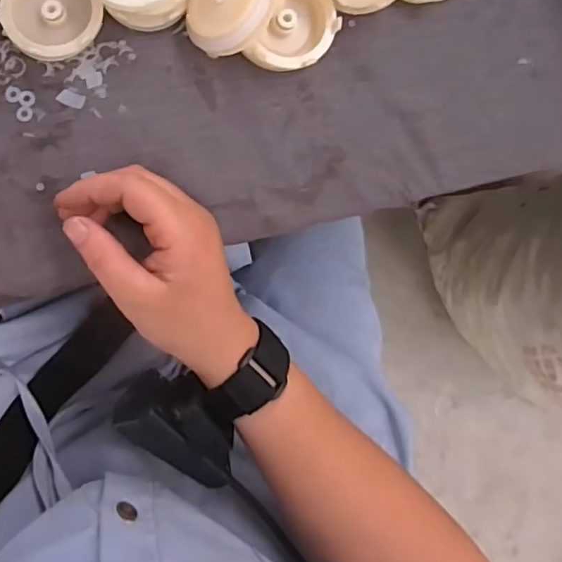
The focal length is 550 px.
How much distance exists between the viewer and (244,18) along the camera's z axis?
0.29 metres

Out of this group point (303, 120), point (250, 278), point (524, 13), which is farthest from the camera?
point (250, 278)

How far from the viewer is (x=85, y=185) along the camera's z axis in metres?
0.25

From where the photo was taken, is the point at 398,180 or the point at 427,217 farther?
the point at 427,217

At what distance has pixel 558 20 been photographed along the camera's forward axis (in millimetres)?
378

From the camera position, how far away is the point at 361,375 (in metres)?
0.48

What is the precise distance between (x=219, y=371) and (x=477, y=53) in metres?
0.27

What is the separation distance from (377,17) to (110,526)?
0.33 meters

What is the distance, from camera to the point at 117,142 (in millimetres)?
309

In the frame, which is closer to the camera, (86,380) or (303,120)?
(303,120)

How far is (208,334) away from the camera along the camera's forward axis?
28.0 centimetres

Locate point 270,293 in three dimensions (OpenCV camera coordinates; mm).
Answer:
(-12, 8, 495)

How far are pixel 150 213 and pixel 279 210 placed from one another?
103mm

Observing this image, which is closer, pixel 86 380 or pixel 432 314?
pixel 86 380

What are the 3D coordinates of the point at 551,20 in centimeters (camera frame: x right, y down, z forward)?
(17.9, -17.7, 37.8)

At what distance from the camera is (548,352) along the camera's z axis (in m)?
0.83

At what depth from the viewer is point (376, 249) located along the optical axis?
1.14 m

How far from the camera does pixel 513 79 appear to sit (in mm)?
381

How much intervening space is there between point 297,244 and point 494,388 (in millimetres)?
788

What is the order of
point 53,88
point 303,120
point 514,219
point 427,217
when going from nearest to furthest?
1. point 53,88
2. point 303,120
3. point 514,219
4. point 427,217

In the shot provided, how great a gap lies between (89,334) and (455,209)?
85.0cm

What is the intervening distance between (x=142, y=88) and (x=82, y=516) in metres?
0.24

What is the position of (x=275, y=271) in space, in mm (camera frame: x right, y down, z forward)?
(-8, -11, 497)
